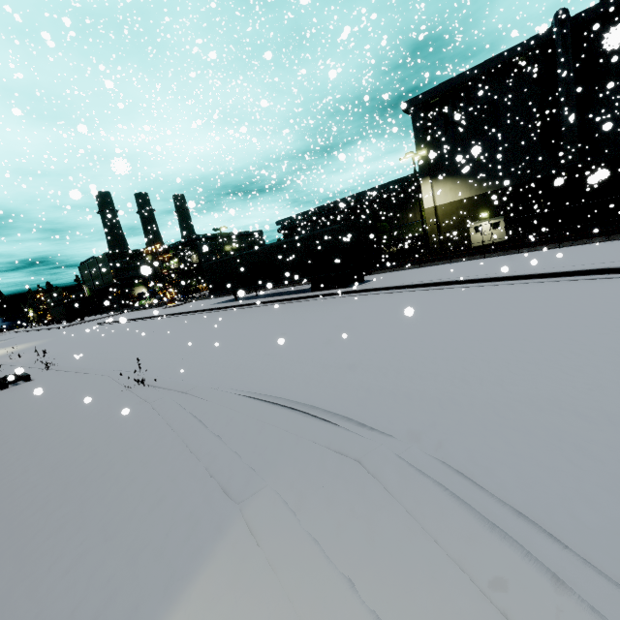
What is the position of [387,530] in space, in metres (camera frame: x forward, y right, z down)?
(2.17, 0.54, 1.54)

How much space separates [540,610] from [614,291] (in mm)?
8876

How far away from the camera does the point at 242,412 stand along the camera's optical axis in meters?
4.46

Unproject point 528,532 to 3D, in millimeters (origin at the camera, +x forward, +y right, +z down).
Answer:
(2129, 1500, 1527)

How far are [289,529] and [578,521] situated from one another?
209 cm

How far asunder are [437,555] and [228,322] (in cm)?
1549

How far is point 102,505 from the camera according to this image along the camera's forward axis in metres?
3.09

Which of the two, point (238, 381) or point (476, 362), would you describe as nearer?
point (476, 362)

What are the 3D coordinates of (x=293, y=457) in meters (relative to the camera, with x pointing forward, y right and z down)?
(3.20, -0.17, 1.52)

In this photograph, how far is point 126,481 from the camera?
3396 mm

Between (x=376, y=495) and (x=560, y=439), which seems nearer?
(x=376, y=495)

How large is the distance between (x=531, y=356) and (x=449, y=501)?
3.76 m

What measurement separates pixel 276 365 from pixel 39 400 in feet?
19.7

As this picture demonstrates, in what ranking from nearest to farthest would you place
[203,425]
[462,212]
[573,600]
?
[573,600] → [203,425] → [462,212]

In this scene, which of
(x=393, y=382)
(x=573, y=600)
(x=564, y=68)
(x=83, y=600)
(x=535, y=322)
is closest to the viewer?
(x=573, y=600)

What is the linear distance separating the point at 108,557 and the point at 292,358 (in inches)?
209

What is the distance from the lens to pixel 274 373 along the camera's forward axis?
6770mm

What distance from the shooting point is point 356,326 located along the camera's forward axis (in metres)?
9.44

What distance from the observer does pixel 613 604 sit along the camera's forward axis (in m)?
1.67

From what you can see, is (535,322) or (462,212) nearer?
(535,322)

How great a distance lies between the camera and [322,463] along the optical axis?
302 cm

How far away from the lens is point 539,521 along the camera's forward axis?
7.47 ft

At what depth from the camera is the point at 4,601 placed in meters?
2.24
